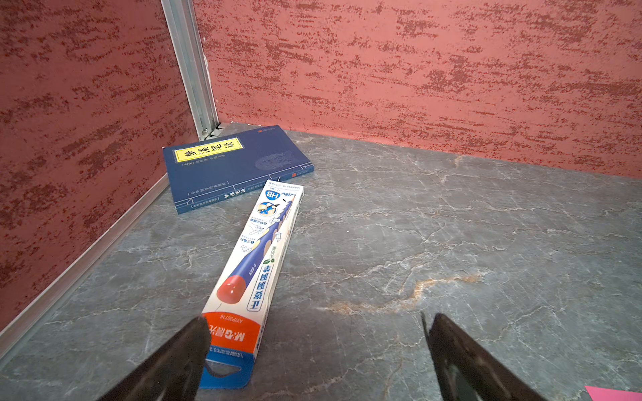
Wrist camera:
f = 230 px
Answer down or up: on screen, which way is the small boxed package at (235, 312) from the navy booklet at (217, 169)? down
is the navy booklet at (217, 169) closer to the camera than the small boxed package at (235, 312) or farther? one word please farther
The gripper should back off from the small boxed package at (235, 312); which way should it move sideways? right
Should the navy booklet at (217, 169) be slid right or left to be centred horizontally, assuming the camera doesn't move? right
